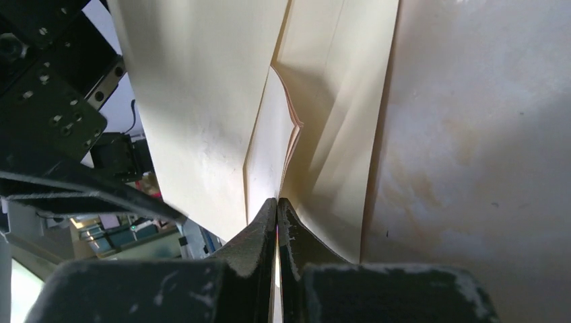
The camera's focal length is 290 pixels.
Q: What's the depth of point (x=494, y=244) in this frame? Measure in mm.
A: 66 mm, roughly.
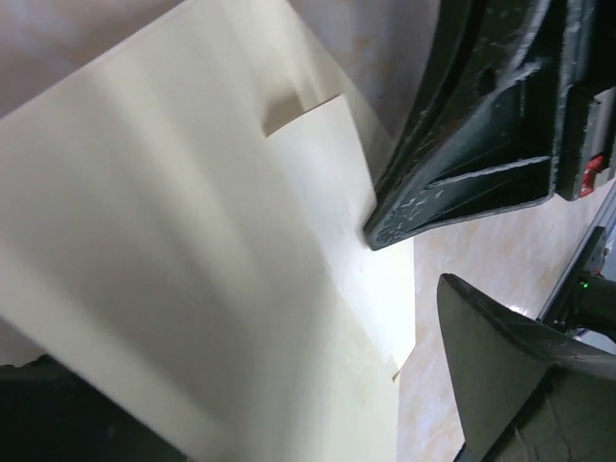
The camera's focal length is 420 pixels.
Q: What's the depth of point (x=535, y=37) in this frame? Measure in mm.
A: 129 mm, roughly.
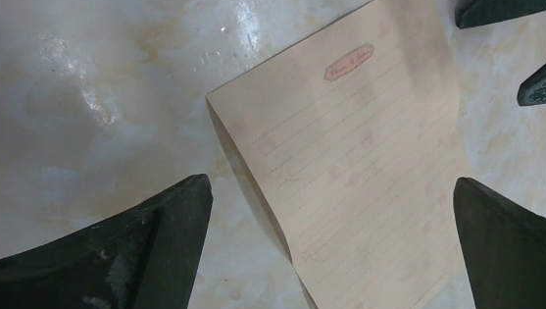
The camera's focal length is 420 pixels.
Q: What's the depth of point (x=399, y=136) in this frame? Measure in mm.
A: 241 mm, roughly.
